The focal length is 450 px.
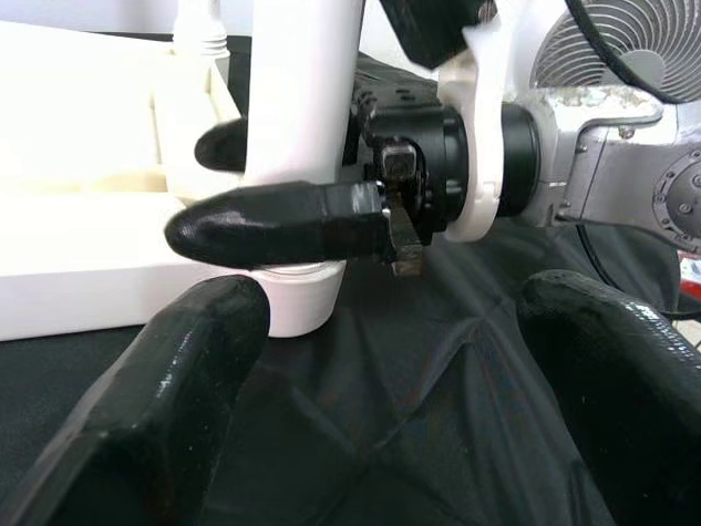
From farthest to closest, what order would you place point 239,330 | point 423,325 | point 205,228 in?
1. point 423,325
2. point 205,228
3. point 239,330

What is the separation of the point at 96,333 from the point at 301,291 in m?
0.082

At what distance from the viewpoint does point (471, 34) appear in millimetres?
127

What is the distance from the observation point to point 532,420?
0.602 ft

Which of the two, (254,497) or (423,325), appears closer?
(254,497)

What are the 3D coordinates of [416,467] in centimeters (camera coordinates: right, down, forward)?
(2.3, 7.2, 15.9)

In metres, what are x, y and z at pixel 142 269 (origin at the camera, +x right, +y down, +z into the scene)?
(-0.075, 0.002, 0.163)

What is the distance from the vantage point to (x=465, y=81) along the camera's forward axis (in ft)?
0.456

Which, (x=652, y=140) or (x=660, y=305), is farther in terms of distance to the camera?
(x=660, y=305)

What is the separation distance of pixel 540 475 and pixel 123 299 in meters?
0.168

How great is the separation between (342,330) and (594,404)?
14.3cm

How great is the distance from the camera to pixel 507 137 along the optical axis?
153mm

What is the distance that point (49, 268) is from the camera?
6.13 inches

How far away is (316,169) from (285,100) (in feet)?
0.077

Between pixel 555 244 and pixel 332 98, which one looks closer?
pixel 332 98

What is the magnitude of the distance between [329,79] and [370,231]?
1.86 inches

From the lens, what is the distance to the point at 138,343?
0.229ft

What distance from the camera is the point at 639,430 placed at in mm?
64

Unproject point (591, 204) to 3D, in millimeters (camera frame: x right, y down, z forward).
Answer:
(89, -22, 165)

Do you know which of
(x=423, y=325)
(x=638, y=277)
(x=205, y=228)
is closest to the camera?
(x=205, y=228)

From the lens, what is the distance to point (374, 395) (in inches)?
7.15

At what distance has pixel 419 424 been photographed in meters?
0.173

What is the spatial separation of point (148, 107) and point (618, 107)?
0.295 m
